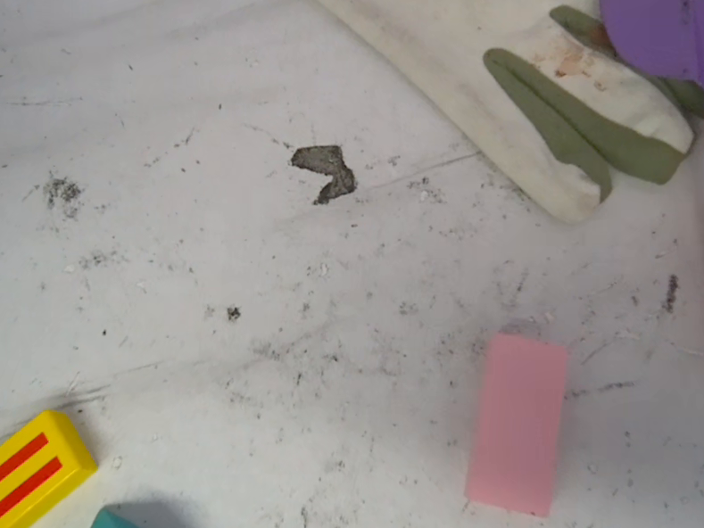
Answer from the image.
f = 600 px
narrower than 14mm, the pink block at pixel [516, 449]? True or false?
False.
